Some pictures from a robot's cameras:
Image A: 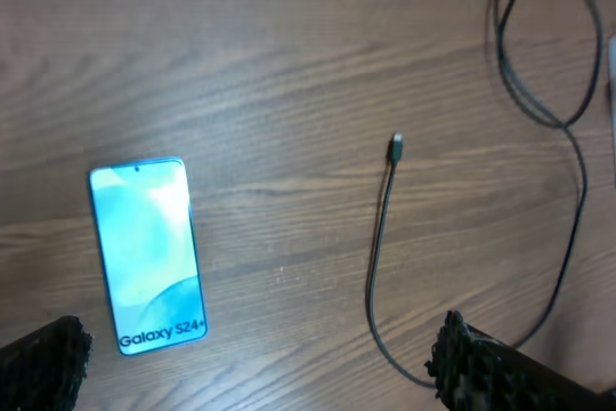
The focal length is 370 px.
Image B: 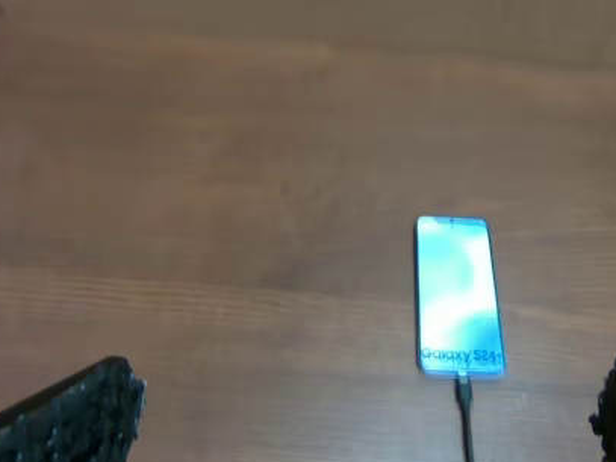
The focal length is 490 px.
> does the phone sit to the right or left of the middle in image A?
Left
